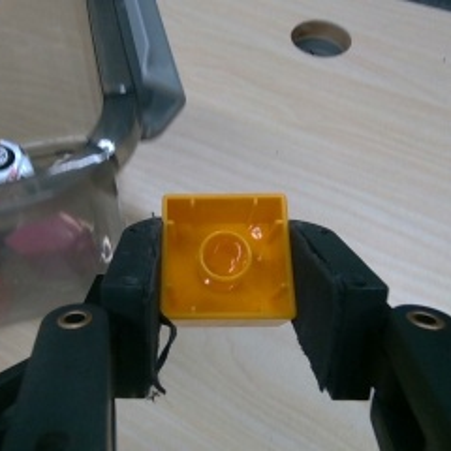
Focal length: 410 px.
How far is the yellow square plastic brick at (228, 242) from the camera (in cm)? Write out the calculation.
Real size: about 3.3 cm
Opposite edges: (228, 196), (228, 324)
Apparent size = 324 - 196 = 128 px
Depth = focal length * real size / apparent size = 410 * 3.3 / 128 = 10.6 cm
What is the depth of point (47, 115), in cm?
30.0
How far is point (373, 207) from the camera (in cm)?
25.5
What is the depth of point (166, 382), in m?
0.21
